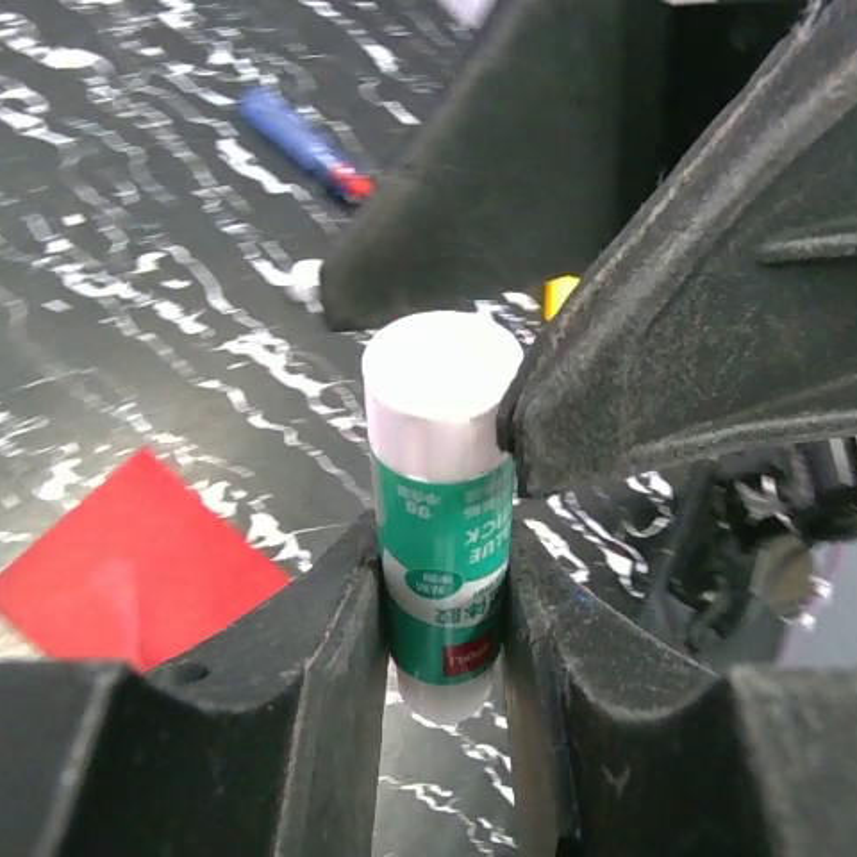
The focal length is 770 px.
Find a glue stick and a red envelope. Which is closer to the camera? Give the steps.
Glue stick: at (440, 356), depth ≈ 9.1 cm
Red envelope: at (140, 575), depth ≈ 40.3 cm
Depths: 9.1 < 40.3
Answer: glue stick
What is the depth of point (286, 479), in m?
0.46
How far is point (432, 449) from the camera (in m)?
0.09
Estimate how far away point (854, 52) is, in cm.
7.8
